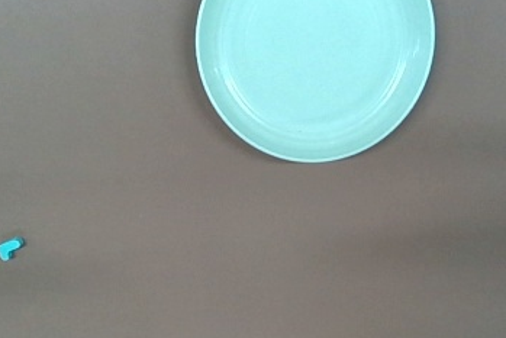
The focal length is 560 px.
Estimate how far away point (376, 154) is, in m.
0.520
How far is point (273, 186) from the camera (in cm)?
53.2
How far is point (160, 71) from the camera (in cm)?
49.7
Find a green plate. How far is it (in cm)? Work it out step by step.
Location: (316, 38)
Endpoints: (196, 48), (434, 26)
Apparent span = √((434 - 196)² + (48 - 26)²) = 239 px
True span ≈ 19.8 cm
Depth = focal length × true span / apparent span = 560 × 19.8 / 239 = 46.4 cm
